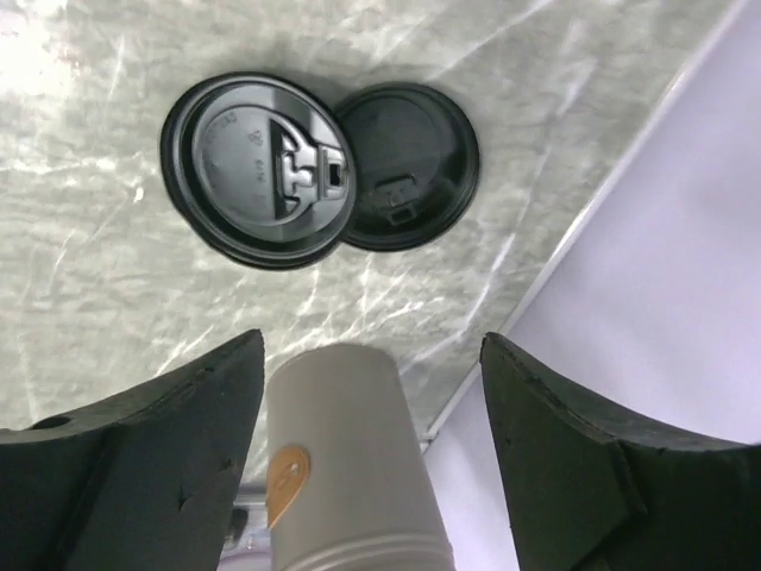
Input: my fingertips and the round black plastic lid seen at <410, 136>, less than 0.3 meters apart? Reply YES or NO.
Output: YES
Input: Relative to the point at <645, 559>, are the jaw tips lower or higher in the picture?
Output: higher
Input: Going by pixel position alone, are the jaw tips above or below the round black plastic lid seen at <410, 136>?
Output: below
